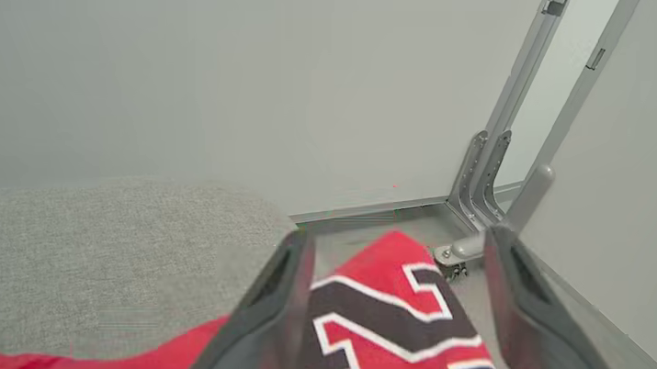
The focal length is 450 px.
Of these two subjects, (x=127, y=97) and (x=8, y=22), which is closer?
(x=8, y=22)

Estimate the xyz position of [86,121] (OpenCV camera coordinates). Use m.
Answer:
(-0.275, -0.073, 0.553)

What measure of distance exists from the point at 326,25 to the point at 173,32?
0.607ft

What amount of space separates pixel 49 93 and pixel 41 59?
0.040 metres

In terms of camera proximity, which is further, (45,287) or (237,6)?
(237,6)

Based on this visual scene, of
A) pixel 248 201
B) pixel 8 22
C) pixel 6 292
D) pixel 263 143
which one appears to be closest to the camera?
pixel 6 292

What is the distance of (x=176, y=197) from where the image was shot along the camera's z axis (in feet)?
1.085

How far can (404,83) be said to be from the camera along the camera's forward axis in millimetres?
699

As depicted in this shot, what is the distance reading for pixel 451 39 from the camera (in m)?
0.676

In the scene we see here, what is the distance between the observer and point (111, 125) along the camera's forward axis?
0.567 meters

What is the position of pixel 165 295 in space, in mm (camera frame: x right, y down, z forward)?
(-88, 60, 264)

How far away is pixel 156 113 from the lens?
1.896 ft

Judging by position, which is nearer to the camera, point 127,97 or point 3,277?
point 3,277

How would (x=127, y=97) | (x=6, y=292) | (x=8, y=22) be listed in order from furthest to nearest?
(x=127, y=97) > (x=8, y=22) > (x=6, y=292)

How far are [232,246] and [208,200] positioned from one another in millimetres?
49

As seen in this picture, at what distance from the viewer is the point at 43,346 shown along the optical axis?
227 millimetres

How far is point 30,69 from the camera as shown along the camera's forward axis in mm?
494

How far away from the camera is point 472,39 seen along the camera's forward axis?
691 mm

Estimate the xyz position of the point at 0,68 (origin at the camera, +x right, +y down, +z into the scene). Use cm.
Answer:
(-32.5, -11.6, 48.3)

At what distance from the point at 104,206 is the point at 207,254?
7.7cm

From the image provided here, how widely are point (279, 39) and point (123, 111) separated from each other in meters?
0.202

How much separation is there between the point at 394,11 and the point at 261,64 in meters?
0.196

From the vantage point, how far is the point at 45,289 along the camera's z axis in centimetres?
25.1
